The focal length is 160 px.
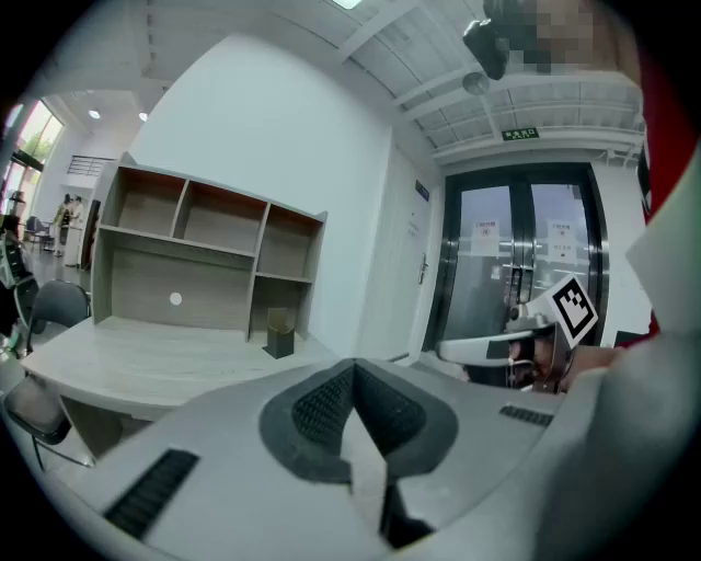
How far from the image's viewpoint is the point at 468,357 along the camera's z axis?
141 millimetres

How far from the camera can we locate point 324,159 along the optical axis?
2.497ft

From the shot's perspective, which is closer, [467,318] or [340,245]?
[340,245]

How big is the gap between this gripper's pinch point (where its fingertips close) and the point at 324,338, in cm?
87.7

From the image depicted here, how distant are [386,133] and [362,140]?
33.7cm

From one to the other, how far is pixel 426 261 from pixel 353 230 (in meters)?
1.09

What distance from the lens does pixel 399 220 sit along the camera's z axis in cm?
128.1

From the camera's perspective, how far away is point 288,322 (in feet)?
2.50

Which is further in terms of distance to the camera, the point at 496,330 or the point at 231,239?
the point at 496,330

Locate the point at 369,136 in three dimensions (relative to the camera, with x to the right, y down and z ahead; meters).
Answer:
(0.129, -1.001, 0.928)

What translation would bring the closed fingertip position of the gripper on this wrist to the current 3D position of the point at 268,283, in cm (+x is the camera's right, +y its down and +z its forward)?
(-36.6, -4.2, 56.8)

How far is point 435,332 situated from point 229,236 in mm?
2223

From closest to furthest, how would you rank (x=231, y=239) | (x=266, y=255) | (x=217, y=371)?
(x=217, y=371) → (x=231, y=239) → (x=266, y=255)

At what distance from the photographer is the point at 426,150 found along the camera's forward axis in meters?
1.47

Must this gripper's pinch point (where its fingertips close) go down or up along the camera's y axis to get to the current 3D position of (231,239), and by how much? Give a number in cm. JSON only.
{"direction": "up", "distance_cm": 21.5}

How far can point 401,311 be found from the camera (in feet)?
4.86

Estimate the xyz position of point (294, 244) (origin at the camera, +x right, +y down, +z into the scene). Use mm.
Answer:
(-263, -166, 732)

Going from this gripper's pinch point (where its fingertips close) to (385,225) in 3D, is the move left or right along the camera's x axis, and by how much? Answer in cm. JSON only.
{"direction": "right", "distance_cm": 24.2}

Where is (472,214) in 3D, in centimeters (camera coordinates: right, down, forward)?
(148.7, -81.5, 167.9)

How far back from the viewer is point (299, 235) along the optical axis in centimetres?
74.2

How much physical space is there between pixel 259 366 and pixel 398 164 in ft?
5.24

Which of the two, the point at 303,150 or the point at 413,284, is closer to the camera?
the point at 303,150

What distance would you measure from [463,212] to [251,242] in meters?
2.27

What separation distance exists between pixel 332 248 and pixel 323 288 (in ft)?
0.74

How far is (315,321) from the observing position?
2.861ft

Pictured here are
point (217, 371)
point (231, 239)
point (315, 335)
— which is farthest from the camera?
point (315, 335)

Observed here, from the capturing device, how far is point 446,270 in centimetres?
188.6
